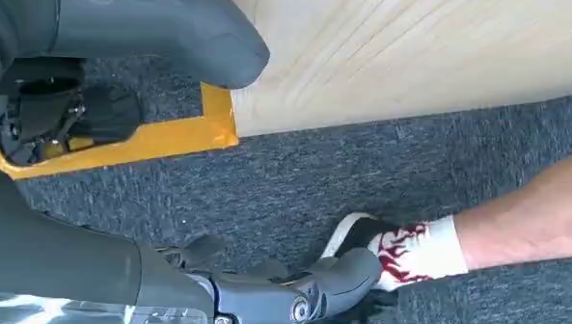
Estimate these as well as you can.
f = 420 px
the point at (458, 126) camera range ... 70.2cm
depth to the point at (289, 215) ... 68.9cm
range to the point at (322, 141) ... 68.9cm
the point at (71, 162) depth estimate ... 65.0cm
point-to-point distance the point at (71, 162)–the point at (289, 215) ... 36.0cm
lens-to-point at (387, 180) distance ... 69.9cm
